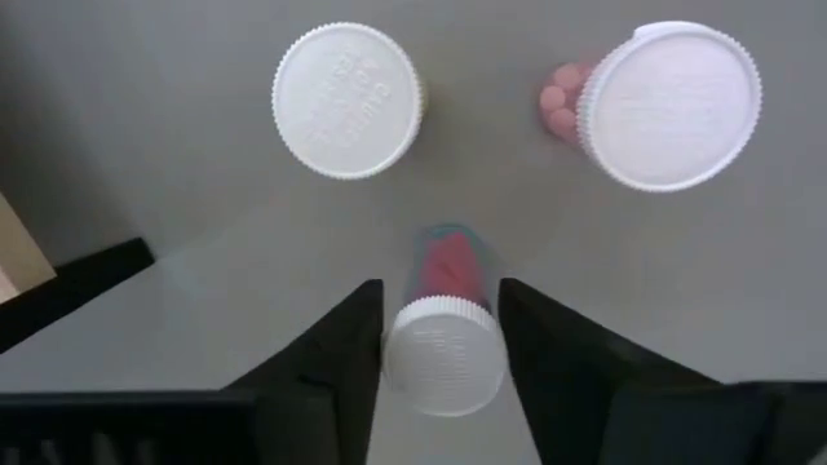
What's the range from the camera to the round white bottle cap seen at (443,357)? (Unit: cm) The depth is 8.5 cm.
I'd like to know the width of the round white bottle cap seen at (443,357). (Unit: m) 0.025 m wide.
